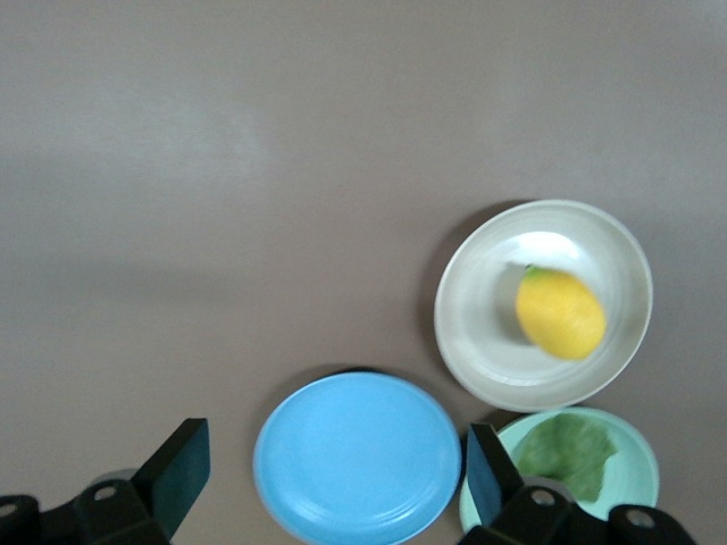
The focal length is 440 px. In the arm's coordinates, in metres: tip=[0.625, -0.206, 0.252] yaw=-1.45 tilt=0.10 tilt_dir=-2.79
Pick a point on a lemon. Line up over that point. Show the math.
Lemon: at (561, 317)
Spot straight below the gripper: (349, 293)
Error right in the picture ≈ 0.174 m
Error up in the picture ≈ -0.011 m
Picture right, in the arm's axes = (cos(yaw), sin(yaw)) = (cos(-1.45), sin(-1.45)) = (0.121, -0.993)
Picture up, in the arm's axes = (-sin(yaw), cos(yaw)) = (0.993, 0.121)
Move = error right * picture right + error up * picture up = 0.174 * (0.121, -0.993) + (-0.011) * (0.993, 0.121) = (0.010, -0.174) m
New position = tip + move = (0.625, -0.206) + (0.010, -0.174) = (0.635, -0.380) m
Distance to move = sqrt(0.010^2 + (-0.174)^2) = 0.174 m
Lined up to begin with (within 0.02 m)? 0.174 >= 0.02, so no
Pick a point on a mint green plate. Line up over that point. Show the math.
Mint green plate: at (632, 468)
Spot straight below the gripper: (349, 293)
Error right in the picture ≈ 0.281 m
Error up in the picture ≈ -0.188 m
Picture right, in the arm's axes = (cos(yaw), sin(yaw)) = (cos(-1.45), sin(-1.45)) = (0.121, -0.993)
Picture up, in the arm's axes = (-sin(yaw), cos(yaw)) = (0.993, 0.121)
Move = error right * picture right + error up * picture up = 0.281 * (0.121, -0.993) + (-0.188) * (0.993, 0.121) = (-0.153, -0.302) m
New position = tip + move = (0.625, -0.206) + (-0.153, -0.302) = (0.472, -0.508) m
Distance to move = sqrt((-0.153)^2 + (-0.302)^2) = 0.339 m
Lined up to begin with (within 0.02 m)? 0.339 >= 0.02, so no
